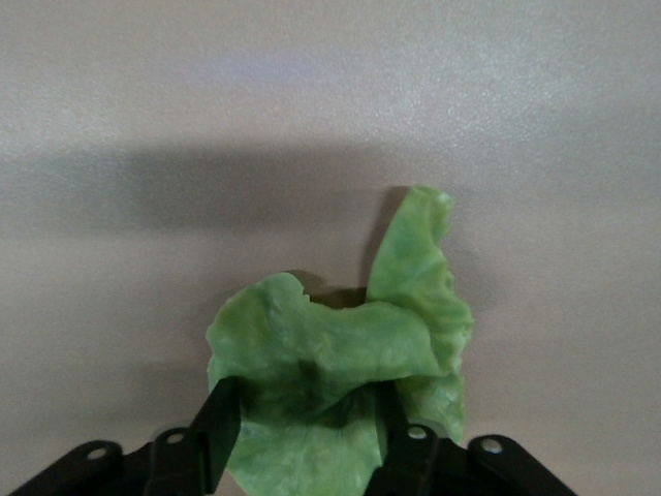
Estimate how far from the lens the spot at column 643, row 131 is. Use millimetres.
127 mm
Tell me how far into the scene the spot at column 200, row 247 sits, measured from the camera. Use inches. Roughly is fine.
6 in
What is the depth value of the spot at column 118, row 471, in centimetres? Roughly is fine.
11 cm
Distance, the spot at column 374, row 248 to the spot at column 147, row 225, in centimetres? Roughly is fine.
8 cm
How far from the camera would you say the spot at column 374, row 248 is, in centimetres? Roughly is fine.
14 cm
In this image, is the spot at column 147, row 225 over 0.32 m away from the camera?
Nope
